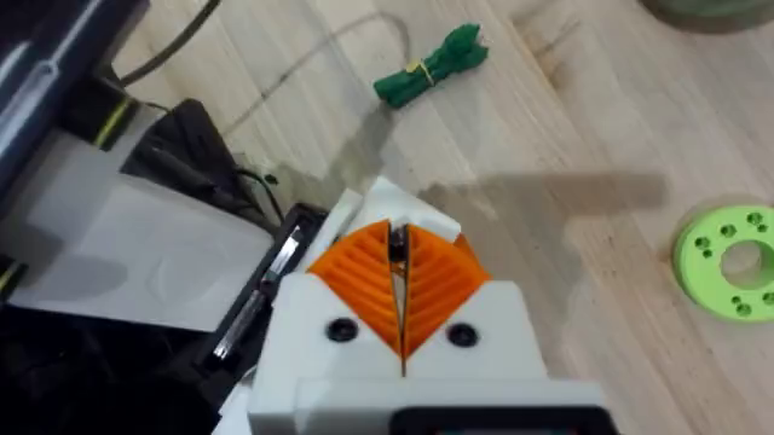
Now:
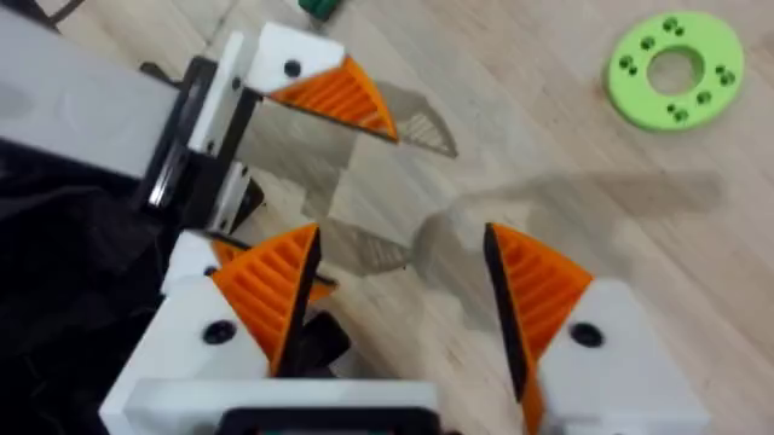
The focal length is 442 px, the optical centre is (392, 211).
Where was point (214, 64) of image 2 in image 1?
[321, 217]
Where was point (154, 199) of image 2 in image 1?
[219, 353]
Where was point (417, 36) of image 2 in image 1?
[492, 152]
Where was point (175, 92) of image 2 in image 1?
[271, 241]
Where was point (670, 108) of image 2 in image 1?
[735, 298]
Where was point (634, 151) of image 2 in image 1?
[685, 323]
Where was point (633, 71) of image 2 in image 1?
[707, 254]
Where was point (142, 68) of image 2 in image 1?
[184, 102]
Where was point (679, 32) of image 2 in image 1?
[761, 228]
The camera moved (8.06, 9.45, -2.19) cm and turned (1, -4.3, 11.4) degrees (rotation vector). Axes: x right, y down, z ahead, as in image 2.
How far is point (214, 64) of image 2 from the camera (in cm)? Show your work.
Match in image 1: (321, 217)
Lens distortion: small
Corrected for the turn = (321, 217) rotated by (-1, 4.3, -11.4) degrees = (358, 235)
Disparity in y = 235 - 64 = 171 px
Pixels from centre = 235 - 211 = 24 px
Depth = (focal length * move down - pixels from centre * move ahead) / disparity = (442 * 9.45 - 24 * (-2.19)) / 171 = (4176.9 - (-52.56)) / 171 = 4229.46 / 171 = 24.7 cm
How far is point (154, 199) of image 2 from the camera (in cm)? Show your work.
Match in image 1: (219, 353)
Lens distortion: small
Corrected for the turn = (219, 353) rotated by (-1, 4.3, -11.4) degrees = (286, 386)
Disparity in y = 386 - 199 = 187 px
Pixels from centre = 386 - 211 = 175 px
Depth = (focal length * move down - pixels from centre * move ahead) / disparity = (442 * 9.45 - 175 * (-2.19)) / 187 = (4176.9 - (-383.25)) / 187 = 4560.15 / 187 = 24.4 cm
